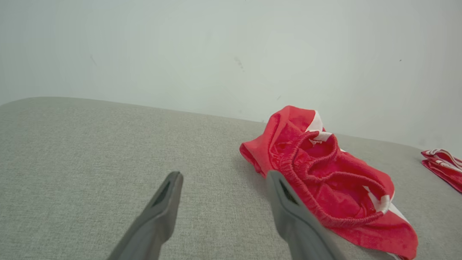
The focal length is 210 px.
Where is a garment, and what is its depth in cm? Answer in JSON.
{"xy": [343, 189], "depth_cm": 23.1}
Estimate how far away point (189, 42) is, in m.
0.593
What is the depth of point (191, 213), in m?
0.201
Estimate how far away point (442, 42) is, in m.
0.672
